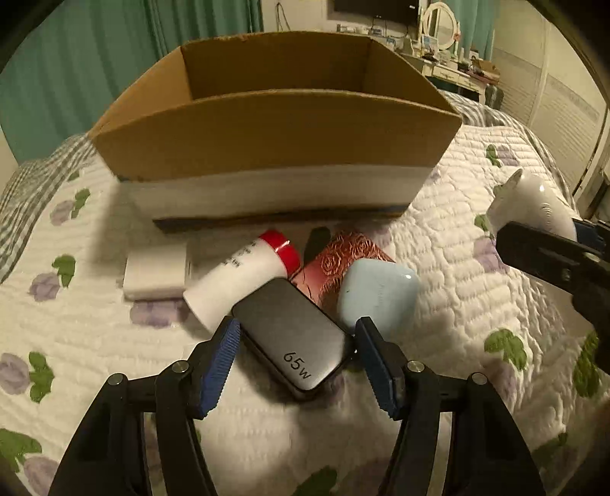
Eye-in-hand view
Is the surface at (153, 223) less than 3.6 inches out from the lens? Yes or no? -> No
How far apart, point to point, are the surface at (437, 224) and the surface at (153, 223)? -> 9.7 inches
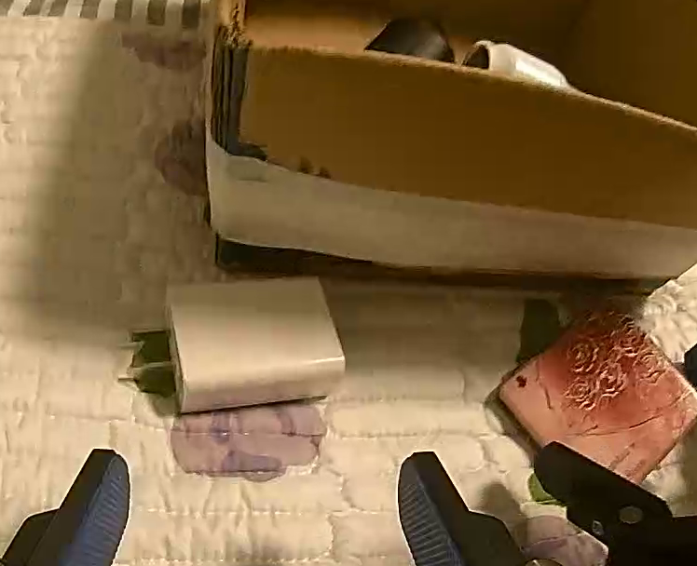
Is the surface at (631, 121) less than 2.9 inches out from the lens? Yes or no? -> No
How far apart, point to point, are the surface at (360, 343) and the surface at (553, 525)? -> 3.8 inches
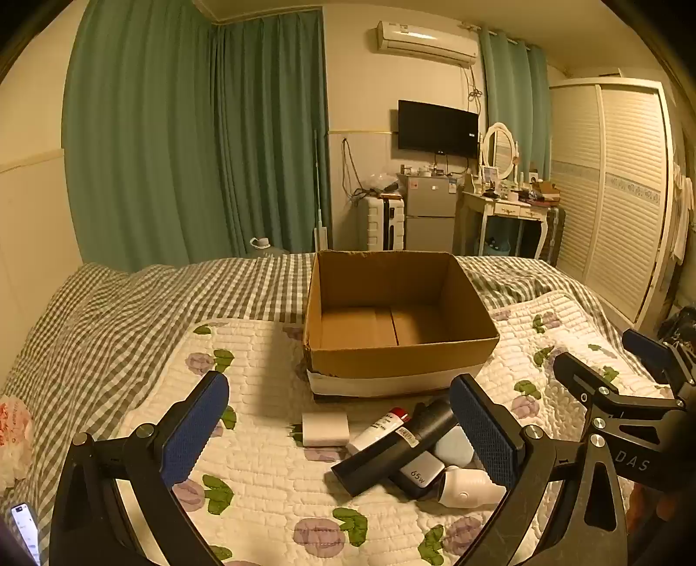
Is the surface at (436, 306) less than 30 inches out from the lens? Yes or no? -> Yes
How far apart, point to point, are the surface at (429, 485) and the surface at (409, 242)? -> 73.3 inches
